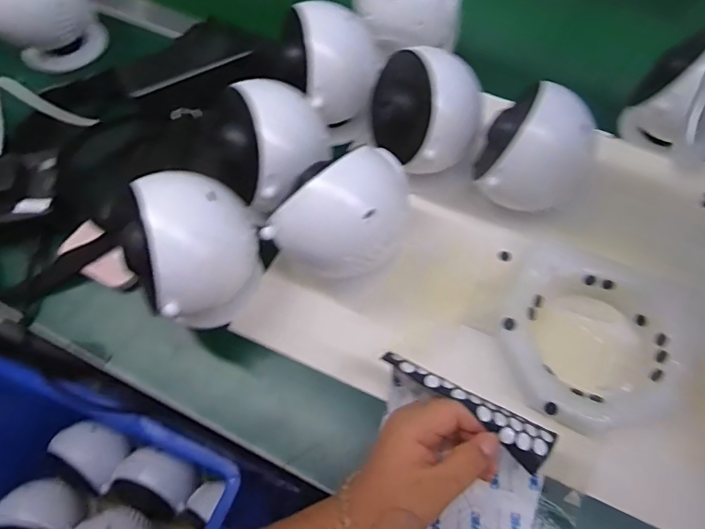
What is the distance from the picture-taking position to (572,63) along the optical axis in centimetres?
87.6

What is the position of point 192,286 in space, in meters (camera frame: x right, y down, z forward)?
(-0.111, 0.015, 0.364)

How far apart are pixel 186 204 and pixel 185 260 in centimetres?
3.9

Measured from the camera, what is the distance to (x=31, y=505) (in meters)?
0.73

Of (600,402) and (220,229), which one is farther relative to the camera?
(220,229)

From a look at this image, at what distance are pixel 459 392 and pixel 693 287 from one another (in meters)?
0.26

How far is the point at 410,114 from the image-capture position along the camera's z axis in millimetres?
388

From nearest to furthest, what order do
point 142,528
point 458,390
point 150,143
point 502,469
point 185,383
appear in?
1. point 458,390
2. point 502,469
3. point 185,383
4. point 150,143
5. point 142,528

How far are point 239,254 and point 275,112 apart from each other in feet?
0.37

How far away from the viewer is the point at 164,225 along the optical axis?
0.34 meters

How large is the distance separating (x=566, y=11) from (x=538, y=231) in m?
0.72

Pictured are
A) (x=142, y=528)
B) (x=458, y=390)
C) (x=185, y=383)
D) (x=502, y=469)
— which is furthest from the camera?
(x=142, y=528)

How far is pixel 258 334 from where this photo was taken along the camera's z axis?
0.42 metres

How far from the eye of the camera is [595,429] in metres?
0.32

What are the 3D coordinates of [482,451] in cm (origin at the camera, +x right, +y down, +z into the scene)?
(7.9, 11.2, 28.0)

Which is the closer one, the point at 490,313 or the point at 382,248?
the point at 382,248

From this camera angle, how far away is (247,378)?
1.349ft

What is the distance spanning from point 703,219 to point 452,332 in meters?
0.27

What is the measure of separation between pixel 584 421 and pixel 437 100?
0.874 feet

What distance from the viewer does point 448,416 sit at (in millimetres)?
292

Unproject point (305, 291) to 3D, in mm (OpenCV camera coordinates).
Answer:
(-39, 23, 433)

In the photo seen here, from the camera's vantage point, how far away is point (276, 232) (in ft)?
1.22

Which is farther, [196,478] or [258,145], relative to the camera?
[196,478]
